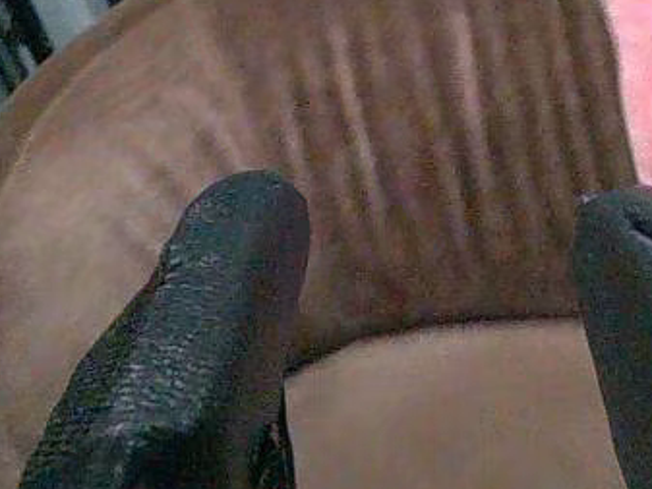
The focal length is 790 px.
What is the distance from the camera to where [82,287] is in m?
0.625

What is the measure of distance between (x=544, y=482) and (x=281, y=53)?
1.300 feet

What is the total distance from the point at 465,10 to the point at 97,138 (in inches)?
12.48

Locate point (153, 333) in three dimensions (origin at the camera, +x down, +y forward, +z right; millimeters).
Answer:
(7, 69, -14)

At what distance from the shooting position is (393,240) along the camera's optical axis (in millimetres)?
695

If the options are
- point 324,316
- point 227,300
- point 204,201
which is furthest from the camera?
point 324,316

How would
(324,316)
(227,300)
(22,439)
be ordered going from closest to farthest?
(227,300)
(22,439)
(324,316)

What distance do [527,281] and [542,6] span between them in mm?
238

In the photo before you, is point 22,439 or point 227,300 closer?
point 227,300

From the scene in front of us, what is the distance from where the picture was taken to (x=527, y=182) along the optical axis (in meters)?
0.645

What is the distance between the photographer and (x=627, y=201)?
9.1 cm

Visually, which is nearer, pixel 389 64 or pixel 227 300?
pixel 227 300

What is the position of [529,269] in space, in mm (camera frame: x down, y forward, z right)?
(21, 683, 177)

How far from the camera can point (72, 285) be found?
0.622 m

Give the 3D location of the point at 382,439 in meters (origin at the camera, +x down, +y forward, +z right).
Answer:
(0.155, 0.650, 0.046)

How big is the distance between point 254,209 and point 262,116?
1.944 feet

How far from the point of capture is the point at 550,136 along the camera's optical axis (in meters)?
0.626

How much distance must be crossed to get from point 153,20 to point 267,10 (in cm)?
10.1

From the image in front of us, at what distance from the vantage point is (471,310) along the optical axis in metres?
0.723

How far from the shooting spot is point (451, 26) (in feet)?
2.076

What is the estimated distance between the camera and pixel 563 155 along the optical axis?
626mm

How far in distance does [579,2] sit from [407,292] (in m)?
0.295
